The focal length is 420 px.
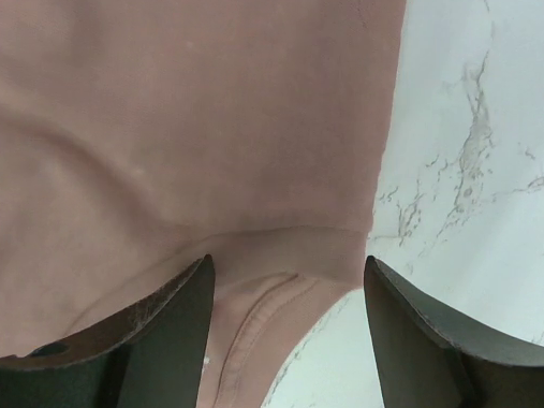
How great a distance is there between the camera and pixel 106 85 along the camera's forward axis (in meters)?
0.127

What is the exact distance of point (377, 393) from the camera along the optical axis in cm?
22.1

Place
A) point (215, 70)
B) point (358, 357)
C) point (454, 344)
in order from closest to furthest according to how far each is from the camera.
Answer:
point (454, 344), point (215, 70), point (358, 357)

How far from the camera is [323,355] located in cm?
19.7

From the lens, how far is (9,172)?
12.8 cm

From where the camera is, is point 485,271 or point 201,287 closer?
point 201,287

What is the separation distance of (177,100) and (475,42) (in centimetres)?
11.5

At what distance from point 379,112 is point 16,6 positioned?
118mm

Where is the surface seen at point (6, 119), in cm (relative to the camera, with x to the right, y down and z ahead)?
(-7.5, -2.4, 12.3)

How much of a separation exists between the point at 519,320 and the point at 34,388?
0.260m

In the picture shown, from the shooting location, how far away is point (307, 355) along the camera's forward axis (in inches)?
7.64

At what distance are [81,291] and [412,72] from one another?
0.144 m

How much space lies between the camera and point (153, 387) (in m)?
0.087

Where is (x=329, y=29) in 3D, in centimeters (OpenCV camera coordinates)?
(2.0, -5.8, 14.0)

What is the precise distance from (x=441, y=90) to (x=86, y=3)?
4.97 inches

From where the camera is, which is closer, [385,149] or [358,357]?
[385,149]

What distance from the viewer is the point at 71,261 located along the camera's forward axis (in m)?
0.144

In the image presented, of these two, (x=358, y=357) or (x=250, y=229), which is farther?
(x=358, y=357)

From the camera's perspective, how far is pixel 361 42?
0.476ft

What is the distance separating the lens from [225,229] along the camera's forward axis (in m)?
0.156

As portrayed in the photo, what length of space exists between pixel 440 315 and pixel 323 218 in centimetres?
8.1

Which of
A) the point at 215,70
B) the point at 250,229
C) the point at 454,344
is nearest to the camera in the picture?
the point at 454,344

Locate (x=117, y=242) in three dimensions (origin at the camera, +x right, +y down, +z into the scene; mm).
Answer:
(-53, 13, 146)
